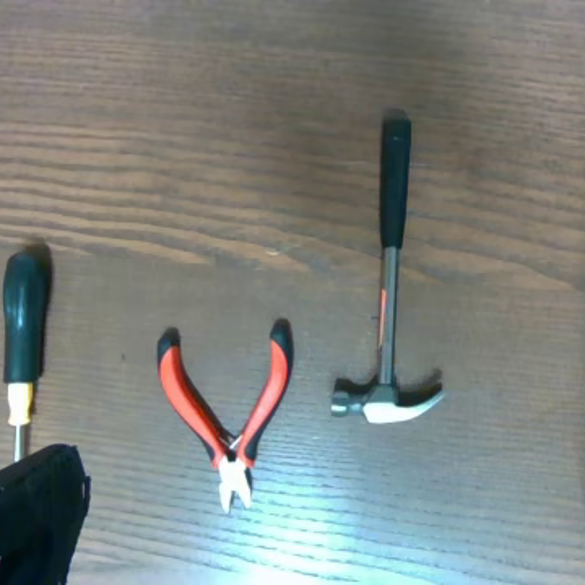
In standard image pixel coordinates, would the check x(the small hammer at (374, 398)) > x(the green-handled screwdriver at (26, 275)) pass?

yes

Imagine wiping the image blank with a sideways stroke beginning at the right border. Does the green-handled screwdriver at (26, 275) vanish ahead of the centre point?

no

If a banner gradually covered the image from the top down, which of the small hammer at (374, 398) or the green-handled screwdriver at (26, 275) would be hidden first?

the green-handled screwdriver

